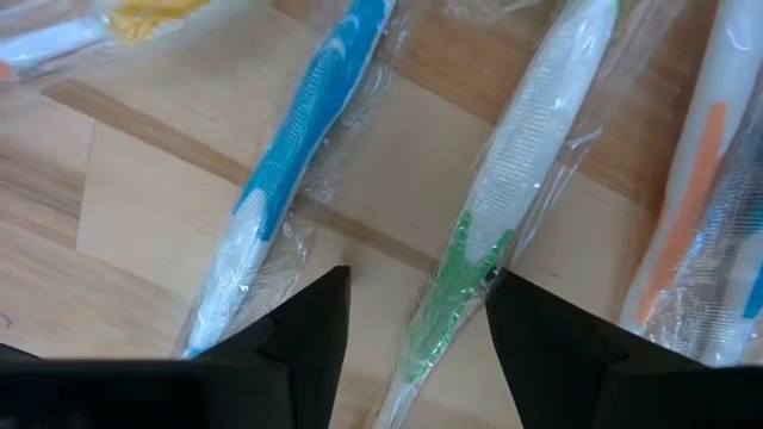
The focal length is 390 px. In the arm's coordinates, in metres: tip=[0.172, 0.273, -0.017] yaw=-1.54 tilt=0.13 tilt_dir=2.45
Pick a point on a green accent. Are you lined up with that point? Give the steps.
Green accent: pixel (454, 298)
Going straight down, the gripper lands at: (419, 282)
Gap right in the picture ≈ 0.010 m
Gap up in the picture ≈ 0.000 m
Picture right, in the arm's axes = (cos(yaw), sin(yaw)) = (cos(-1.54), sin(-1.54)) = (0.031, -1.000)
Picture up, in the arm's axes = (-sin(yaw), cos(yaw)) = (1.000, 0.031)
Move = gap right × picture right + gap up × picture up = 0.010 × (0.031, -1.000) + 0.000 × (1.000, 0.031) = (0.000, -0.010) m
Goal = tip + move = (0.172, 0.273) + (0.000, -0.010) = (0.172, 0.263) m
Distance to move = √(0.000² + (-0.010)²) = 0.010 m
Lined up (within 0.02 m)? 0.010 < 0.02, so yes
